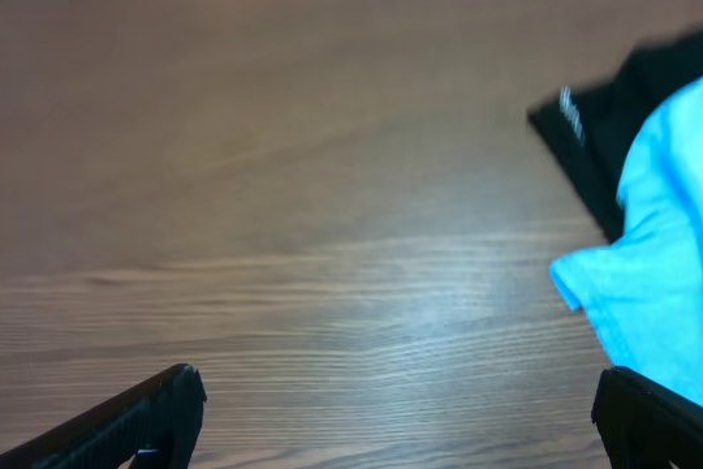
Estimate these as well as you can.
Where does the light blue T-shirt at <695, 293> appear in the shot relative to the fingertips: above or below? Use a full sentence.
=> The light blue T-shirt at <695, 293> appears above the fingertips in the shot.
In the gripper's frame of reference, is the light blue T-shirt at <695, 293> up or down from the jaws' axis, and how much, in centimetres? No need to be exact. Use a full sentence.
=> The up/down offset of the light blue T-shirt at <695, 293> from the tool axis, in gripper coordinates, is 10 cm down.
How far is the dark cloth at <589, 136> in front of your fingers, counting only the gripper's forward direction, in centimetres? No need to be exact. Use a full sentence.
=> In the gripper's forward direction, the gap from the tips to the dark cloth at <589, 136> measures 28 cm.
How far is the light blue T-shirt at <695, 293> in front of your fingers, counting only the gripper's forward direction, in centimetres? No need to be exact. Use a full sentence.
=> In the gripper's forward direction, the gap from the tips to the light blue T-shirt at <695, 293> measures 19 cm.
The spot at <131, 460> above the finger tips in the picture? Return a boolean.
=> False.
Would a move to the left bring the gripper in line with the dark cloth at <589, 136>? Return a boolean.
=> false
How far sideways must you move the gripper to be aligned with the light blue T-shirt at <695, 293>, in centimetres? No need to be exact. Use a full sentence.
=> Seen from the wrist camera, the light blue T-shirt at <695, 293> is offset from the fingertips by 22 cm right.
